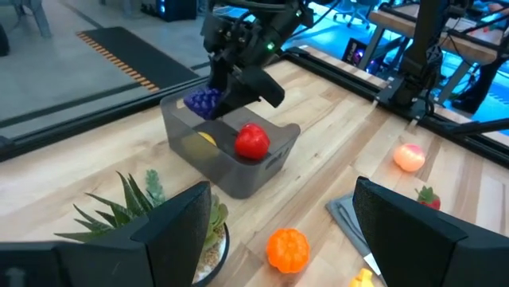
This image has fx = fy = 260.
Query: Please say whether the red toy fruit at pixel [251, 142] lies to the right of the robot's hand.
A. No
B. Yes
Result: A.
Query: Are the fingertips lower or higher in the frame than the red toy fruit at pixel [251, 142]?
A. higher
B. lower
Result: B.
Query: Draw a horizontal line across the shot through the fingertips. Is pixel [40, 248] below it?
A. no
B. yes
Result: B.
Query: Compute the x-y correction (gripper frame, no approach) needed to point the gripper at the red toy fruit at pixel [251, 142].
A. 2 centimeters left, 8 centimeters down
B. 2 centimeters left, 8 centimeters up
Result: A.
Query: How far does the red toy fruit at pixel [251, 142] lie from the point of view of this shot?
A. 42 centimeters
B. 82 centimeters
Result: A.
